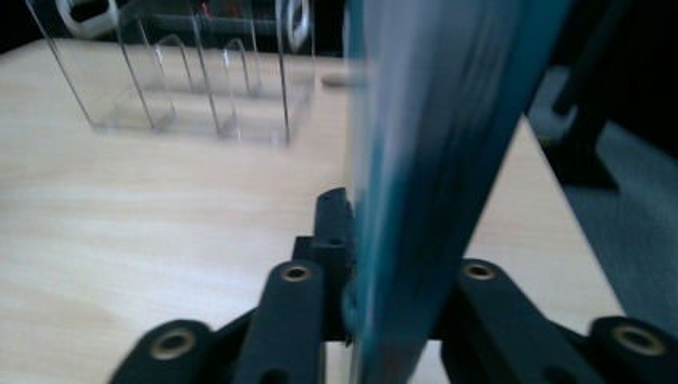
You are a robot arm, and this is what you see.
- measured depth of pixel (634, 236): 117.3 cm
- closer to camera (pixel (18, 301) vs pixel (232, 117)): pixel (18, 301)
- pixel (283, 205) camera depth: 31.1 cm
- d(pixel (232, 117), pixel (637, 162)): 178.1 cm
